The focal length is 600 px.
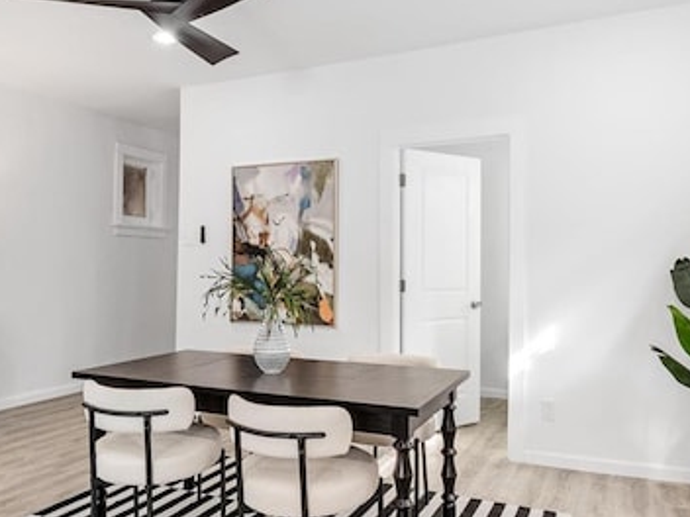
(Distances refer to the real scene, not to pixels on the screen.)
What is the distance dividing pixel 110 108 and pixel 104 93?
601mm

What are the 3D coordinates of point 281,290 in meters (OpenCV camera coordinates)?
(-0.30, 0.15, 2.79)

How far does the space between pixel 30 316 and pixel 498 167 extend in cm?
475

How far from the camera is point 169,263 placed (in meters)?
7.24

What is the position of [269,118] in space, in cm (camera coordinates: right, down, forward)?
(-62, -114, 494)

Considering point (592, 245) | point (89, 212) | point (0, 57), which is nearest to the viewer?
point (592, 245)

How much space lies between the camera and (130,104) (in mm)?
5927

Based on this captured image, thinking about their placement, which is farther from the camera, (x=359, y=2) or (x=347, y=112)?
(x=347, y=112)

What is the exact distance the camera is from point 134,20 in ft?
12.5

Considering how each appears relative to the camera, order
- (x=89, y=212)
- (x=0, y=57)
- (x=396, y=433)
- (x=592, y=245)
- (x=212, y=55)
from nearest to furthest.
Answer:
(x=396, y=433), (x=212, y=55), (x=592, y=245), (x=0, y=57), (x=89, y=212)

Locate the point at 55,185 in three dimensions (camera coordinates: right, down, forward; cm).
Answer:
(-281, -71, 582)

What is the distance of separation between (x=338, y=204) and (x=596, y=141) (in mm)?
1841

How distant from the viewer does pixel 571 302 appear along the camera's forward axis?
384 cm

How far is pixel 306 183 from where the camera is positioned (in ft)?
15.5

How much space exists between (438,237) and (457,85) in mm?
1191

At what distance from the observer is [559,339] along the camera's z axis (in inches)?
153

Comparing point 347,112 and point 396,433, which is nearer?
point 396,433

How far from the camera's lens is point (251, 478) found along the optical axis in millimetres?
2254

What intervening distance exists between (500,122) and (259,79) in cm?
205

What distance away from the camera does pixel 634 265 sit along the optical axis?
12.1 ft

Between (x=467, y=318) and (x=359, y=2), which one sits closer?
(x=359, y=2)

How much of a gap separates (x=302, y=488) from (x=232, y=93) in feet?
12.5

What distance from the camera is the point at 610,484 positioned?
11.6ft
